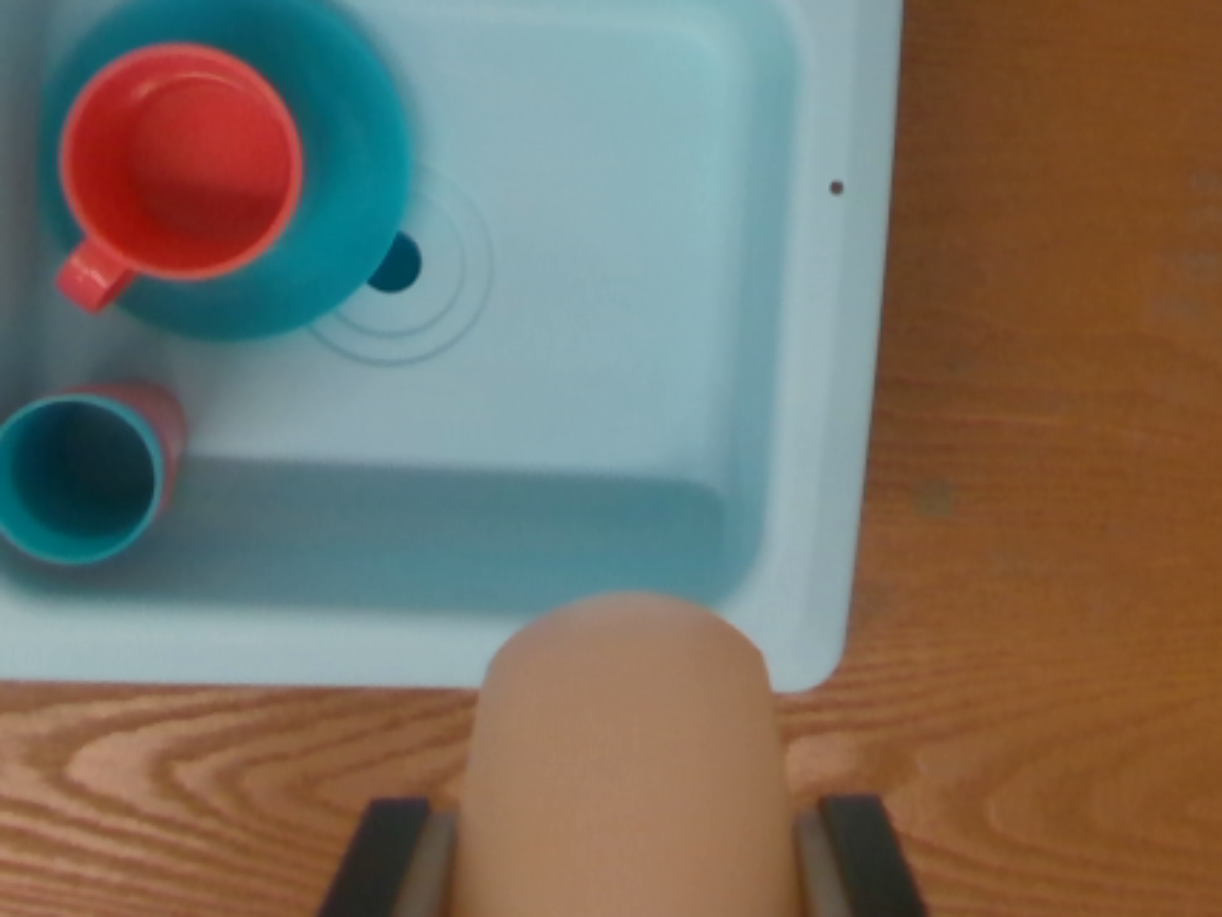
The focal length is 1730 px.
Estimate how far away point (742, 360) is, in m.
0.482
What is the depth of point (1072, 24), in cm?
53.6
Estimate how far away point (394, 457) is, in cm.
49.6
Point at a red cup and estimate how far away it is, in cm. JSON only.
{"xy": [180, 160], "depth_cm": 47.7}
